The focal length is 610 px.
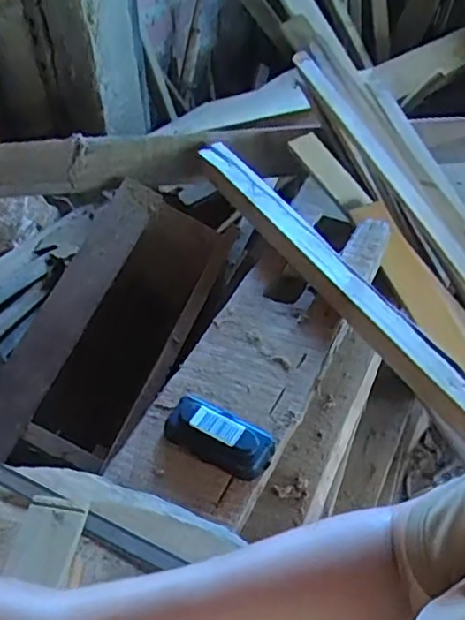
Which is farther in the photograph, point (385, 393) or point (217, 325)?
point (385, 393)

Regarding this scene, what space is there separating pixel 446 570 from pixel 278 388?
352mm

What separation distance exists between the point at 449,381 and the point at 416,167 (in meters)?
0.476

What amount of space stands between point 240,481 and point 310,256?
0.303 metres

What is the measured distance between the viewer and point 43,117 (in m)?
1.447

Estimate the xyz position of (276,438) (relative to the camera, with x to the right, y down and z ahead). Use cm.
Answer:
(4.4, 12.9, 60.4)

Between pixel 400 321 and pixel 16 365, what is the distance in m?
0.464

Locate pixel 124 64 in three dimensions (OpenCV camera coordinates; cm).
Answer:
(-25.2, -57.2, 144.3)

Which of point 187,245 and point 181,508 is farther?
point 187,245

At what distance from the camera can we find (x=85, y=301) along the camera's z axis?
81.2 cm

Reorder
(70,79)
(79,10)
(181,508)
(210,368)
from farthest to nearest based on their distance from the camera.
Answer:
(70,79), (79,10), (210,368), (181,508)

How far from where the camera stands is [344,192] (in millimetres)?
908

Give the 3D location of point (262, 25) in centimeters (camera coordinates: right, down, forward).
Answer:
(11.0, -103.3, 226.8)

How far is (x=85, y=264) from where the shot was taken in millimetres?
851

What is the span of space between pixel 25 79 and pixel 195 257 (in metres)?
0.700

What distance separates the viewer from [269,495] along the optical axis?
673 mm

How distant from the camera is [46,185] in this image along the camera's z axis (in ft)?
2.983

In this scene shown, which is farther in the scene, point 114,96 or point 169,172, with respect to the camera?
point 114,96

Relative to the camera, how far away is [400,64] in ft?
5.217

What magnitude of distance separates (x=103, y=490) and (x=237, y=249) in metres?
0.607

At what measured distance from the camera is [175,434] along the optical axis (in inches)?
23.54

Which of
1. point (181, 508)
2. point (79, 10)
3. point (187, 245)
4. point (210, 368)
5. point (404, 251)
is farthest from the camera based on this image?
point (79, 10)

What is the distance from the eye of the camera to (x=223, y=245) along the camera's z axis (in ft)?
3.167
